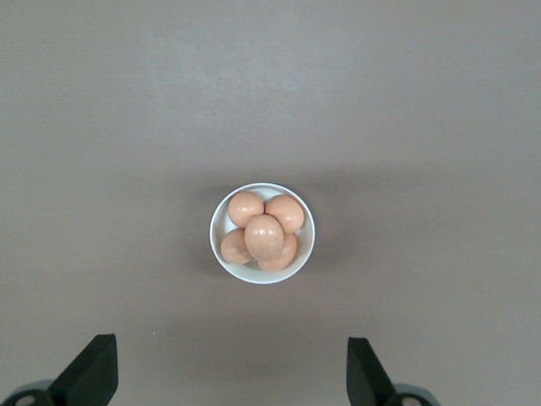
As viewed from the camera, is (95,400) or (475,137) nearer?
(95,400)

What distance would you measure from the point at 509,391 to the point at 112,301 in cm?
55.7

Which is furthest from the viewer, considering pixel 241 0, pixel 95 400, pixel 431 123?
pixel 431 123

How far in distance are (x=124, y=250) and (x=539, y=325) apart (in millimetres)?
556

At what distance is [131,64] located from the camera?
44.7 centimetres

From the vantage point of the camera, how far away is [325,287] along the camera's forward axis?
50.9 centimetres

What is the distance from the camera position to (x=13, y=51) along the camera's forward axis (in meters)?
0.44

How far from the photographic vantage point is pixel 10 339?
0.52m

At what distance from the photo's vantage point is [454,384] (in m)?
0.54

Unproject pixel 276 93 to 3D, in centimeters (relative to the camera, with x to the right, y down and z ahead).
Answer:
(0.7, -12.8, 45.7)

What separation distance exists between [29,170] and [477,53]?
0.55 metres

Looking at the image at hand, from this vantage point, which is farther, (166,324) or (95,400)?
(166,324)

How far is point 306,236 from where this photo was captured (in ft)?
1.50

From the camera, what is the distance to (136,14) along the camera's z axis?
0.44 m

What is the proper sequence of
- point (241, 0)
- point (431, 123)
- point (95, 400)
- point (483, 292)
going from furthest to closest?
point (483, 292)
point (431, 123)
point (241, 0)
point (95, 400)

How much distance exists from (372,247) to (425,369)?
0.636ft

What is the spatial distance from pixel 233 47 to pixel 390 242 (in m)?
0.30

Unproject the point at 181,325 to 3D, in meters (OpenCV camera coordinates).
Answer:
(-0.118, 0.163, 0.517)

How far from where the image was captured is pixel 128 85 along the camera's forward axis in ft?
1.48

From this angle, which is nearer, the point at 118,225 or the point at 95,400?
the point at 95,400

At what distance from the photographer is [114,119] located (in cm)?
46.0

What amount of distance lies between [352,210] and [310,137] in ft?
0.34

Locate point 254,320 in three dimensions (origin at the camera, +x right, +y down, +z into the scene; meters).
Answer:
(-0.022, 0.155, 0.517)
